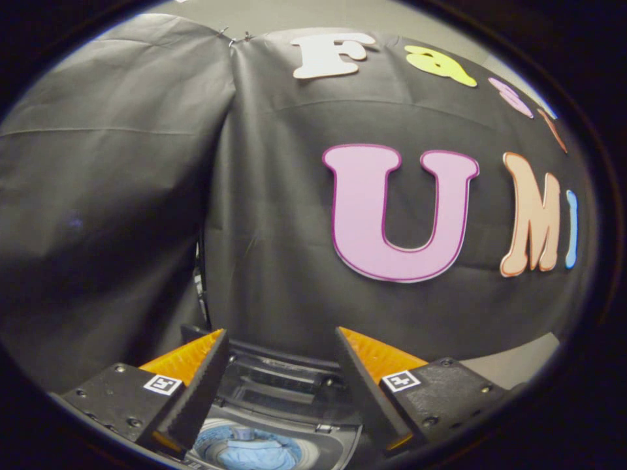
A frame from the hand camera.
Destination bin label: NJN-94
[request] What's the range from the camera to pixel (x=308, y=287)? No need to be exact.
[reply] Roughly 43 centimeters from the viewpoint.
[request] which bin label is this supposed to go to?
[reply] NJN-94
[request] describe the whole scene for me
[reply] A fisheye view shows two black gripper jaws with orange inner parts and small black-and-white markers, in front of a black cloth backdrop. Colourful cut-out letters are stuck on the cloth, including a big pink U. Below, between the jaws, is an open grey machine or container with blue fabric inside.
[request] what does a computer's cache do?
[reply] It keeps recently or often used data close by so it can be fetched faster.
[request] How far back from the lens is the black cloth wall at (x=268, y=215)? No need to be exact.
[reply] Maybe 44 centimeters.
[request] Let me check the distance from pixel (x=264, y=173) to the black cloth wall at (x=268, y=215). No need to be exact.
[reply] 10 centimeters or so.
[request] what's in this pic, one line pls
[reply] A two-jaw gripper is held over an open grey container with blue fabric in it, facing a black cloth with colourful letters on it.
